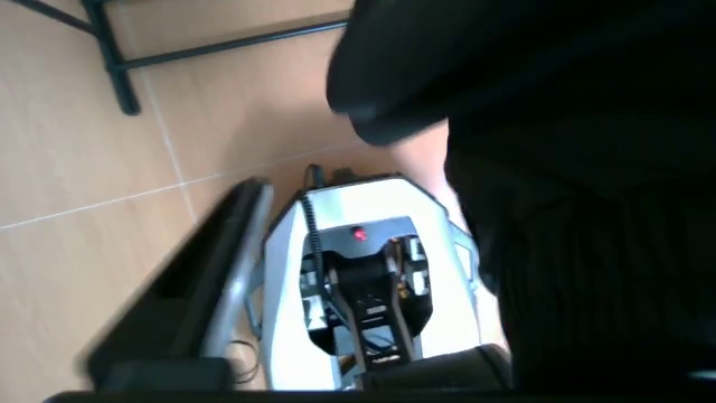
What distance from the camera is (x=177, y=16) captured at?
958 mm

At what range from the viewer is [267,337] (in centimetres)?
93.0

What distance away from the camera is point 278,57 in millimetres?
1018

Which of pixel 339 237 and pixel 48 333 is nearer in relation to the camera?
pixel 339 237

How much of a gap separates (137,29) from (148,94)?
0.540 feet

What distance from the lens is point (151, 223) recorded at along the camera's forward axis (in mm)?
1041

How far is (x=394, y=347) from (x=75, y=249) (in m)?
0.918

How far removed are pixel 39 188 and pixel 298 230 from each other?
0.731 meters

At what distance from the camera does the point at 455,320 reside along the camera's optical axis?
3.273 ft

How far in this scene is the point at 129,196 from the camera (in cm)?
101.7

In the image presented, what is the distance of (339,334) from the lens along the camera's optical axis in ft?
3.221

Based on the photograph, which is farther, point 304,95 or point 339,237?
point 304,95

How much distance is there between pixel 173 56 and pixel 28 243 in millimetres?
649

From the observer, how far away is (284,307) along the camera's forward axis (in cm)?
90.9

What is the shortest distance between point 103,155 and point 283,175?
1.590ft

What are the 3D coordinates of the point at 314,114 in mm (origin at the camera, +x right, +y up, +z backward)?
(-116, 251, -1067)

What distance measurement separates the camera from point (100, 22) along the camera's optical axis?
90.5 cm

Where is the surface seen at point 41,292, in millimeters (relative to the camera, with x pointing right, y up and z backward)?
(-878, -258, -1017)

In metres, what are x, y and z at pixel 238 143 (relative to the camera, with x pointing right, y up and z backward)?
(-0.332, 0.164, -1.049)

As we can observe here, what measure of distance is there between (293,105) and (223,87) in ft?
0.647
